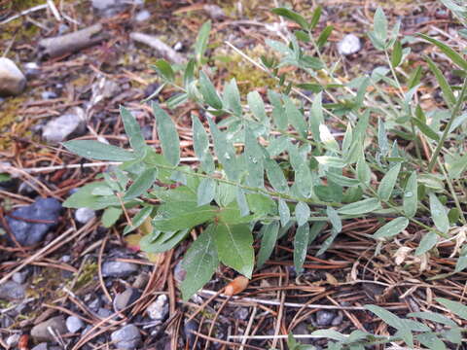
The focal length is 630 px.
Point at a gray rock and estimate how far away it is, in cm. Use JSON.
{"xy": [34, 214], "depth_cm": 37.9}
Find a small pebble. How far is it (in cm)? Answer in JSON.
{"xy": [119, 268], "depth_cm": 34.8}
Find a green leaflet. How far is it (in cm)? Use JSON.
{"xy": [199, 262], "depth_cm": 29.6}
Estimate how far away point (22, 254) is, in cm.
36.7
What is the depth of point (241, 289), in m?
0.32
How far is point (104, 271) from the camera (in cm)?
35.0
